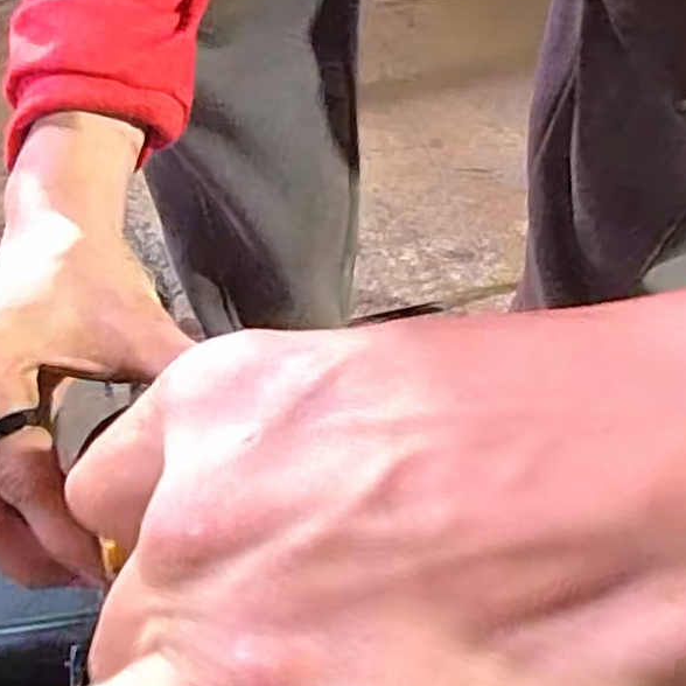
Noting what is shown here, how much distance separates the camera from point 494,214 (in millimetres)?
1061

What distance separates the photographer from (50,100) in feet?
0.928

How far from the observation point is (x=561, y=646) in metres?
0.090

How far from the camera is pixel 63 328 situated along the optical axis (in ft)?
0.791

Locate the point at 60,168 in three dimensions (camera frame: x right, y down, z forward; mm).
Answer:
(-104, -63, 278)

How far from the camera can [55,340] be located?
0.238 metres

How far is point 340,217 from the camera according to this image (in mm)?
604

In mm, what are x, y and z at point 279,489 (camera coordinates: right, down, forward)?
(-8, 18, 98)

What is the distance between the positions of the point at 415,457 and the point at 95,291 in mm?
181

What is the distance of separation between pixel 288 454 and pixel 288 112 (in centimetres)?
44.8

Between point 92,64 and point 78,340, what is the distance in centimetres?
11.0

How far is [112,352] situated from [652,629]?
0.191m

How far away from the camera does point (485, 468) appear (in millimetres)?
98

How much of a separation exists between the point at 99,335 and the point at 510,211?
0.878 m

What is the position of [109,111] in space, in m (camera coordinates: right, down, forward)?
(-0.089, -0.086, 0.290)

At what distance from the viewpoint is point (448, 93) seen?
1.216 metres

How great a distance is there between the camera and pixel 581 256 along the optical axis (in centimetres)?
68.9

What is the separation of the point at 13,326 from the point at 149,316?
44mm
